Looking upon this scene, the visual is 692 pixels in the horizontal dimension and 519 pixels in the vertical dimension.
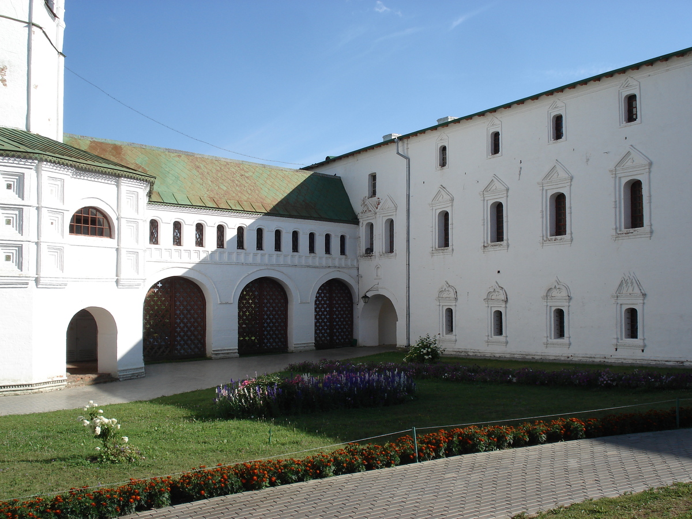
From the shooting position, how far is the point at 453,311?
22.5 m

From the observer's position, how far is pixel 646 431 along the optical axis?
32.5 ft

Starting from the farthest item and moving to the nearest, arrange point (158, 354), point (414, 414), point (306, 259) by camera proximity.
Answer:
point (306, 259), point (158, 354), point (414, 414)

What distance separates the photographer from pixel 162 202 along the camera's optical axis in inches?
827

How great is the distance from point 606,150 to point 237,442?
14.9m

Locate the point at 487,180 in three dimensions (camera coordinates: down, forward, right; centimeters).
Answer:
(-293, 2159, 524)

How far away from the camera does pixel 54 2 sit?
60.7 feet

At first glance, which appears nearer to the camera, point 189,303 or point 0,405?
point 0,405

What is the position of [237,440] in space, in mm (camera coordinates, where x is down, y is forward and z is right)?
(2873, 9273, -1718)

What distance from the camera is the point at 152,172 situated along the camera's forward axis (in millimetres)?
22141

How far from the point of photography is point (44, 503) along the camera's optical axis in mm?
6031

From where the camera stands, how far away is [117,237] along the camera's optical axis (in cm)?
1727

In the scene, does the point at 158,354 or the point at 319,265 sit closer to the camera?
the point at 158,354

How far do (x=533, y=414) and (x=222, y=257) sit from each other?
48.0 ft

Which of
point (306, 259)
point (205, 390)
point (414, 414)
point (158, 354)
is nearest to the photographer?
point (414, 414)

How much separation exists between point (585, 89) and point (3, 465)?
727 inches

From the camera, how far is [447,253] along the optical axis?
22859 millimetres

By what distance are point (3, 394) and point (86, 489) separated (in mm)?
9746

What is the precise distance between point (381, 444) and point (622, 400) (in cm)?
639

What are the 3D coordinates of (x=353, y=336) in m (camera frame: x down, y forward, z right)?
(3.57, 27.05, 0.33)

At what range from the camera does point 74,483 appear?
282 inches

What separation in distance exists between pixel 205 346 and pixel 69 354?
15.7ft
